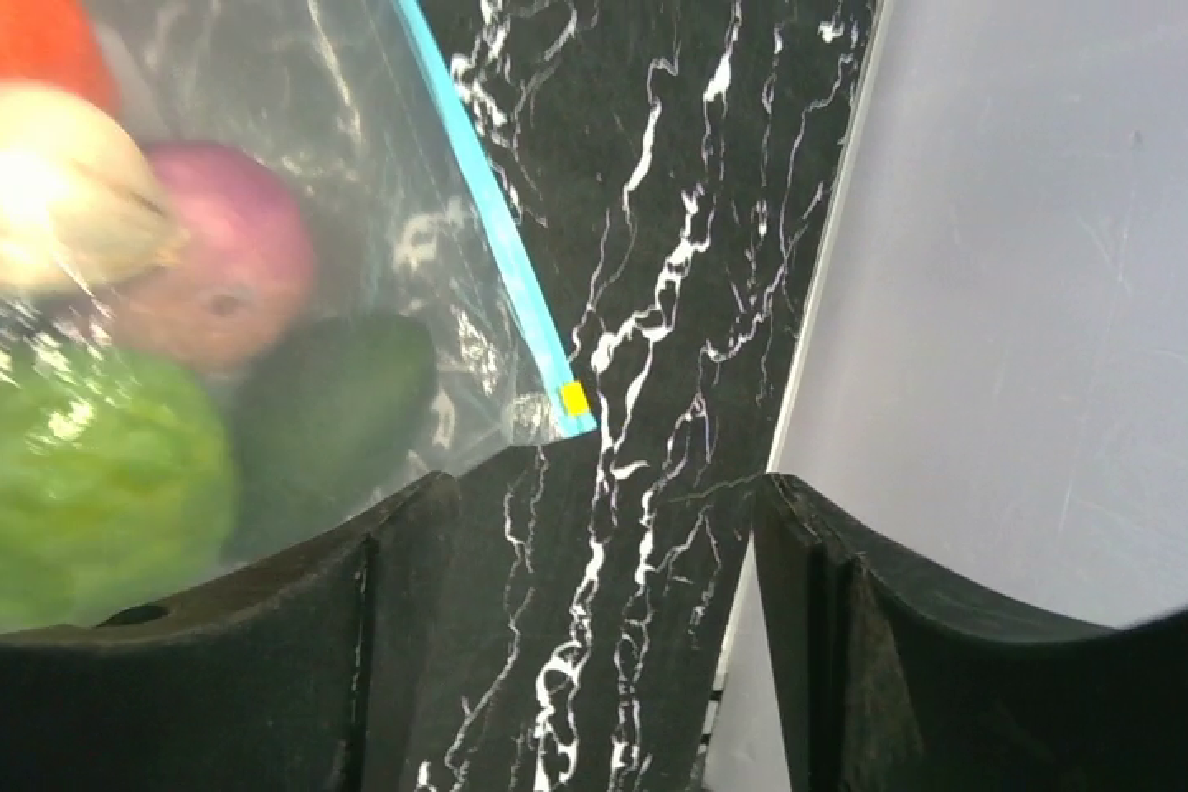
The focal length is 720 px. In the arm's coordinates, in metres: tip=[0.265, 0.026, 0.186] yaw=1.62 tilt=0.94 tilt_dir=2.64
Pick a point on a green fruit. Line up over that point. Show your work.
Green fruit: at (339, 391)
Spot straight below the gripper: (365, 406)
Offset right in the image ≈ -0.011 m
Offset up in the image ≈ 0.007 m
Image right, in the arm's axes = (cos(yaw), sin(yaw)) = (cos(1.62), sin(1.62)) = (-0.049, 0.999)
Image up, in the arm's axes = (-sin(yaw), cos(yaw)) = (-0.999, -0.049)
Move = offset right × image right + offset up × image up = -0.011 × (-0.049, 0.999) + 0.007 × (-0.999, -0.049) = (-0.006, -0.011) m
Target = tip + move = (0.265, 0.026) + (-0.006, -0.011) = (0.259, 0.015) m
Length of the move = √((-0.006)² + (-0.011)²) = 0.013 m
Lined up already (within 0.02 m)? 0.013 < 0.02, so yes
